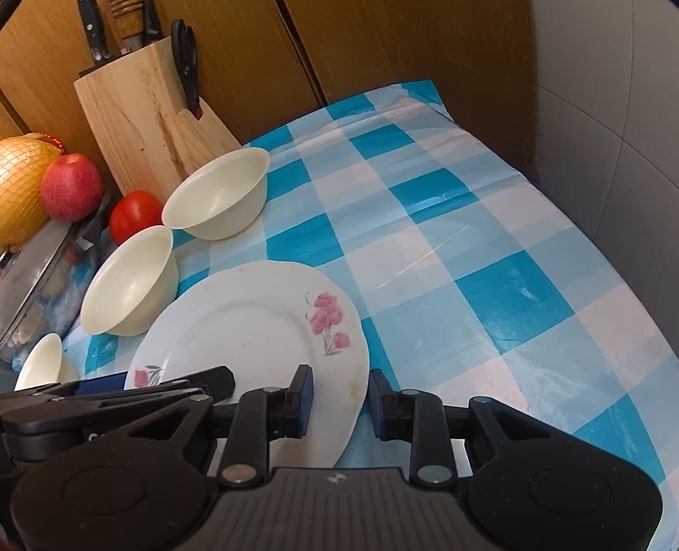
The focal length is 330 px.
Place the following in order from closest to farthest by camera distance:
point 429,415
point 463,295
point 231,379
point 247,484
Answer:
point 247,484 < point 429,415 < point 231,379 < point 463,295

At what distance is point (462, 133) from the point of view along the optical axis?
0.299 m

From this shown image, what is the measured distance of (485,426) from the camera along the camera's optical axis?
70 millimetres

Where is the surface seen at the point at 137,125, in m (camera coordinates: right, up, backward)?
(-0.214, 0.165, -0.282)

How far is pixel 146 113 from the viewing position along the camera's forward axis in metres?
0.275

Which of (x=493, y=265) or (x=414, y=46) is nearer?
(x=493, y=265)

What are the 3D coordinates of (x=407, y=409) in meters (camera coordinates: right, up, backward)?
(0.021, -0.041, -0.096)

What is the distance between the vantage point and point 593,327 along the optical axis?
0.147 meters

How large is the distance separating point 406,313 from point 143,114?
32.1cm

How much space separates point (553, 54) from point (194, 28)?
515mm

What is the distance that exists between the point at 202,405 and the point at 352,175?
0.258 metres

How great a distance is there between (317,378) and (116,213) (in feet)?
1.018

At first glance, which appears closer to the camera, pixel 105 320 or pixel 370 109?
pixel 105 320

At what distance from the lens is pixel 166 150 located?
312 millimetres

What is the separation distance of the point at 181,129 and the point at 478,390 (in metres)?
0.349

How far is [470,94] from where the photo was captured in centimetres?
43.9

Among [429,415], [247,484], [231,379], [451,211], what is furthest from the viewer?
[451,211]

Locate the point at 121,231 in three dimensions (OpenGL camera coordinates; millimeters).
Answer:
(-242, 53, -312)

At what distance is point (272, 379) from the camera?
0.536 ft

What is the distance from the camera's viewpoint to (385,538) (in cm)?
3.8

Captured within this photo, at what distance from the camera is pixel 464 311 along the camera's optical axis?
7.16 inches

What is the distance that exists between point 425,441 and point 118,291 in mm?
312
